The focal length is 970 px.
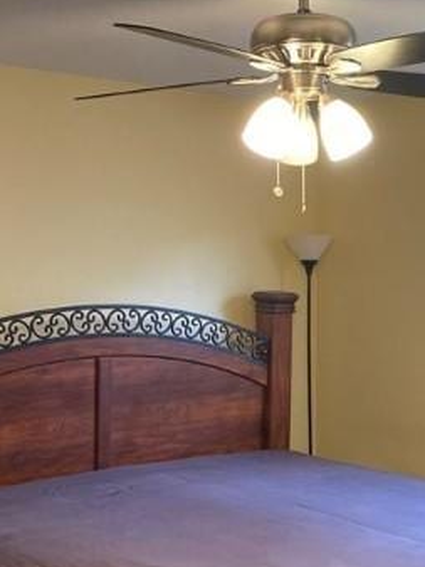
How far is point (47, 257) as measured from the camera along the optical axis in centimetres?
412

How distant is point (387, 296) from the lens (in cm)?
461

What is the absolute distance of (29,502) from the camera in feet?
11.1

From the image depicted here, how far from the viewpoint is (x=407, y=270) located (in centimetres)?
452

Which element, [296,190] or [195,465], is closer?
[195,465]

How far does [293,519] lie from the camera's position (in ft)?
10.3

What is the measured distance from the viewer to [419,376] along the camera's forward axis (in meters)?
4.43

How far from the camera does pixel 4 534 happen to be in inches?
117

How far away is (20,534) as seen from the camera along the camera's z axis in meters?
2.97

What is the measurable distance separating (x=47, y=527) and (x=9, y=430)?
31.1 inches

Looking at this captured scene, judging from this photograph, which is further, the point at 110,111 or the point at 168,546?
the point at 110,111

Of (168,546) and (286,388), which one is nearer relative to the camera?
(168,546)

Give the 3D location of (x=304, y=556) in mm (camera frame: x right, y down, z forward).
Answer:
(262, 779, 2701)

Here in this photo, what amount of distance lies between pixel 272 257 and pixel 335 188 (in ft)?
1.54

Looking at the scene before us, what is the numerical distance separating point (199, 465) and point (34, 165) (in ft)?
4.56

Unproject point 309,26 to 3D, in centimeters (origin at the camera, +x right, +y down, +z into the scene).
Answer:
(25, -64, 252)

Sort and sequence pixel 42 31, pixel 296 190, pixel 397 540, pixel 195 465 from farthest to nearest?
pixel 296 190
pixel 195 465
pixel 42 31
pixel 397 540

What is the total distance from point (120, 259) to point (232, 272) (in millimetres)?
612

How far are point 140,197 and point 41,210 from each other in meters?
0.48

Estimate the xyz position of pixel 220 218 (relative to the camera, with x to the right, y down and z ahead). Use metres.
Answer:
(0.04, -0.30, 4.65)

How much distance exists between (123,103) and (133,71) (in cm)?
30

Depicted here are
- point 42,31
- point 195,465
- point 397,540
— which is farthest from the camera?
point 195,465

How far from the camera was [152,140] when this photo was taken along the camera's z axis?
443 cm
